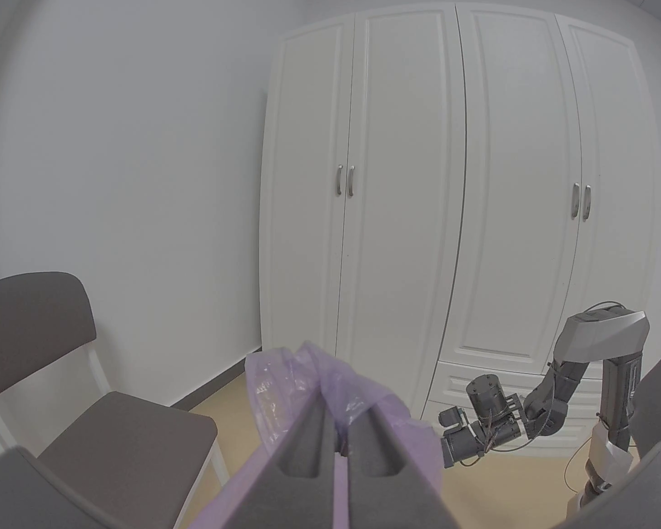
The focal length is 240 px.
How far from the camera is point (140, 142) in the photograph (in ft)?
2.062

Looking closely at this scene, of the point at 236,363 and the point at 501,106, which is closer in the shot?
the point at 501,106

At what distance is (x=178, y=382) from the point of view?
88.5 centimetres

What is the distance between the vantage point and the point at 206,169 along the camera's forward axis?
92.4 centimetres

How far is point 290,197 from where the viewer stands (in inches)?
36.17

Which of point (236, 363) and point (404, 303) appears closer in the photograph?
point (404, 303)

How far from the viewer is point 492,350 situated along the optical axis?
68.3cm

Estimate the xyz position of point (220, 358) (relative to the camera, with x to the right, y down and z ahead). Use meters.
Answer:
(-0.583, 0.497, 1.123)

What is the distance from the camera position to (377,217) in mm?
789

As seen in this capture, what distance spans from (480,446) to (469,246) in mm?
568

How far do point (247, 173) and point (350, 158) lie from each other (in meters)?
0.636

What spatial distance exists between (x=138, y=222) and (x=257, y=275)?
0.732m

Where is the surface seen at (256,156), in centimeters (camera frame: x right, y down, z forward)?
(-40.9, -59.2, 119.0)

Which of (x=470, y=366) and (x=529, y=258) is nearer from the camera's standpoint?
(x=529, y=258)

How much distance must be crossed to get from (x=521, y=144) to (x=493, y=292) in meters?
0.483

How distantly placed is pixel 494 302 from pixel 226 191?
1.209 meters

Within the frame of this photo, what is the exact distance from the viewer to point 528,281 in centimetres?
60.6

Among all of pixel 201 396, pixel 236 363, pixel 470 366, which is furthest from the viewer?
pixel 236 363

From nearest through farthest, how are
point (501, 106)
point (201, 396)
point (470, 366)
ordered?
point (501, 106) < point (470, 366) < point (201, 396)

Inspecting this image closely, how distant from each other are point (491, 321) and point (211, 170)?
126.7 cm

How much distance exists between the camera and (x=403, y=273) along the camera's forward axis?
0.780 meters

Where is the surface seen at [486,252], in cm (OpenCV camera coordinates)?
(49.1, -3.9, 65.4)

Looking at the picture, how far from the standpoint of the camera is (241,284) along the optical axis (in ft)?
4.051
